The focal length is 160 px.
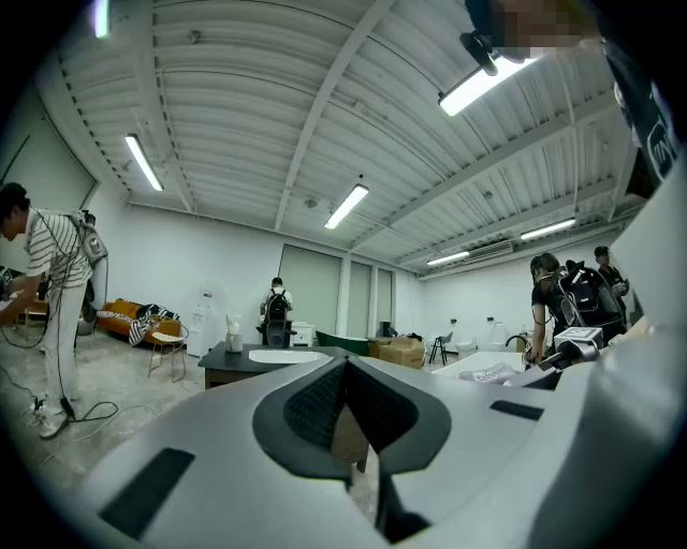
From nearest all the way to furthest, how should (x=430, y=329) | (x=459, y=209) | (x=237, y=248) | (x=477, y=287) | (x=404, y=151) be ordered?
(x=404, y=151) → (x=459, y=209) → (x=237, y=248) → (x=477, y=287) → (x=430, y=329)

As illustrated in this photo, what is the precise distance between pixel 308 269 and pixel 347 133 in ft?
9.944

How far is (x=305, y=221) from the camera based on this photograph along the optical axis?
3.467 meters

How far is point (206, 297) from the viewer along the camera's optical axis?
96.27 inches

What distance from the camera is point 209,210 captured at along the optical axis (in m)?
2.803

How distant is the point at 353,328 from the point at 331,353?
343.4 cm

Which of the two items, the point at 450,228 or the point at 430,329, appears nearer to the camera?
the point at 450,228

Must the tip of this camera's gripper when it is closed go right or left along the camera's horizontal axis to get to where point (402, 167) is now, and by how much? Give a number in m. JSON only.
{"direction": "right", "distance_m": 0.816}

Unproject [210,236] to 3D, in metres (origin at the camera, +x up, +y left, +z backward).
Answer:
(0.886, 2.851, -2.891)

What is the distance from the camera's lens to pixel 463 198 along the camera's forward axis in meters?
2.267

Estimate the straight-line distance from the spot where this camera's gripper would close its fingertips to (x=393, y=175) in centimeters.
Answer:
262.0

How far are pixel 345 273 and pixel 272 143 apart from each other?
3.342 meters

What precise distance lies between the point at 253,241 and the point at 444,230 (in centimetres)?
436.2

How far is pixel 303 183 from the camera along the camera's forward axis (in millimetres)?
2381

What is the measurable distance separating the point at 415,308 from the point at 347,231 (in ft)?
11.764

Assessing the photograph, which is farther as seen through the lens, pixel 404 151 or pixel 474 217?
pixel 474 217

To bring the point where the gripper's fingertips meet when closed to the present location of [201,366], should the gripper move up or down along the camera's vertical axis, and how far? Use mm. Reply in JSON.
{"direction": "down", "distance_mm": 277}

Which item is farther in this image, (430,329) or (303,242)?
(430,329)

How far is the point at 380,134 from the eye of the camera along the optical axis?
150.3 centimetres

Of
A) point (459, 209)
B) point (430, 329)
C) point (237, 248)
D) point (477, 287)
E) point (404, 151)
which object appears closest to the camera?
point (404, 151)

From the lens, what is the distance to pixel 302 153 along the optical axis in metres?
1.648

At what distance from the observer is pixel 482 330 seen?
11.904 feet

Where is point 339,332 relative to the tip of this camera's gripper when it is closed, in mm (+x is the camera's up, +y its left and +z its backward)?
(-1351, 87, -3843)

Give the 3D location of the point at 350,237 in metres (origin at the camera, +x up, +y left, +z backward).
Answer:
(1.022, -0.194, -4.080)

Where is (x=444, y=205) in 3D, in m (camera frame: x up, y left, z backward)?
(1.307, -1.847, -2.517)

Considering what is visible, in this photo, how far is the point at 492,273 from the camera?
144.27 inches

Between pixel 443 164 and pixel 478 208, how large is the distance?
134.3 cm
